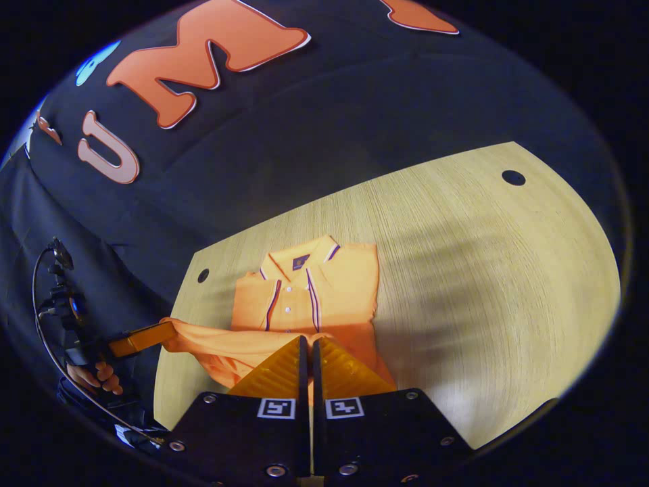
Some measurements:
Prompt: What is the distance between the camera and point (158, 130)?
Response: Approximately 11.8 inches

Prompt: How far is point (195, 270) from where the picture was taken?
Response: Approximately 24.0 inches

Prompt: Compared with point (474, 178), is point (395, 173) farther from the camera?
Response: Yes

Prompt: What distance separates point (170, 331) from the camera?
Response: Approximately 7.7 inches

Prompt: Point (439, 188) is how far from the camera?
Response: Approximately 14.4 inches

Prompt: What distance separates point (342, 248) from the camera?
Response: Approximately 14.2 inches

Prompt: Point (395, 173) is how far from point (439, 188)?
Response: Approximately 4.8 inches

